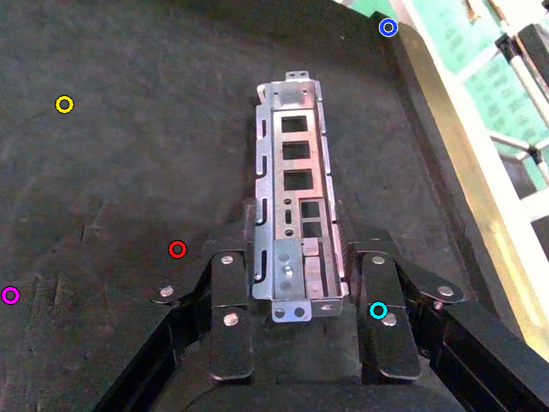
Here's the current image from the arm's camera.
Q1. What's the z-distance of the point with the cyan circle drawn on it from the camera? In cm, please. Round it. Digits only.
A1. 10

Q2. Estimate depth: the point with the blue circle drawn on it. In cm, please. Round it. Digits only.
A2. 35

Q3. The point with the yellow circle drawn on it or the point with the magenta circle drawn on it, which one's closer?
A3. point with the magenta circle drawn on it

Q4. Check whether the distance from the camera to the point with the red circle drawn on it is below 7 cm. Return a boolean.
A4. false

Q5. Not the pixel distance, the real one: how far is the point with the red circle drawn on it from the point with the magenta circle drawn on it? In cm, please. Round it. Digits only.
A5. 6

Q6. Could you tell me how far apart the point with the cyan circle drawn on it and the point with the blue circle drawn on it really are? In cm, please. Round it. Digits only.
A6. 33

